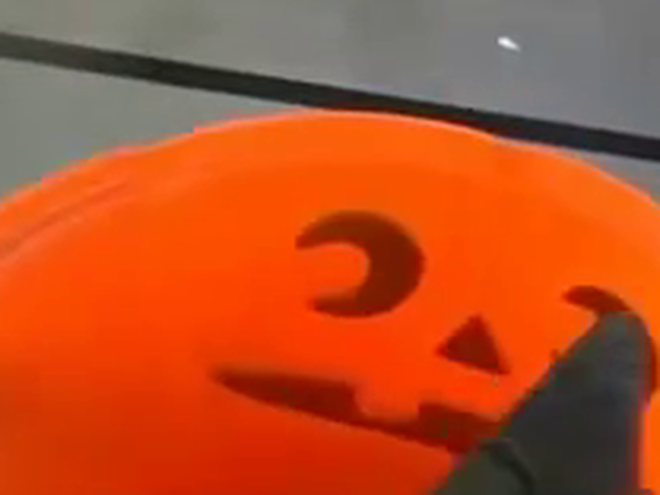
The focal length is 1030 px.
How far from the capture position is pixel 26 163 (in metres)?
1.78

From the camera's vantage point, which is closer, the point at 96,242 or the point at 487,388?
the point at 96,242

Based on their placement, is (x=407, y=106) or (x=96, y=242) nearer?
(x=96, y=242)

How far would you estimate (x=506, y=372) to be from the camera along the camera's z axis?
269mm

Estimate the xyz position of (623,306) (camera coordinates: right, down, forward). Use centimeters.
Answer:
(6.9, 1.4, 23.7)

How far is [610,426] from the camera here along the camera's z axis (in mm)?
74

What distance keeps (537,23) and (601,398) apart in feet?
6.98

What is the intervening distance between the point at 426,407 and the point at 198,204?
84 millimetres

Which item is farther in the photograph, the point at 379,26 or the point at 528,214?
the point at 379,26

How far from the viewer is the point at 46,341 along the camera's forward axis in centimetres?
23.5

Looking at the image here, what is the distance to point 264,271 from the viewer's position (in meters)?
0.26

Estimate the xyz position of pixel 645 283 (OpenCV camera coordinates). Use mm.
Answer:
(72, 9, 229)

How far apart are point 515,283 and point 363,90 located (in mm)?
1703

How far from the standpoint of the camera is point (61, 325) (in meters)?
0.24

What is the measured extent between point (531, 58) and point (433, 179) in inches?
72.52

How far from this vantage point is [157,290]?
252 mm

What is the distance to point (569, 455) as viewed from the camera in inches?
2.77

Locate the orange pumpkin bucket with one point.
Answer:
(220, 420)
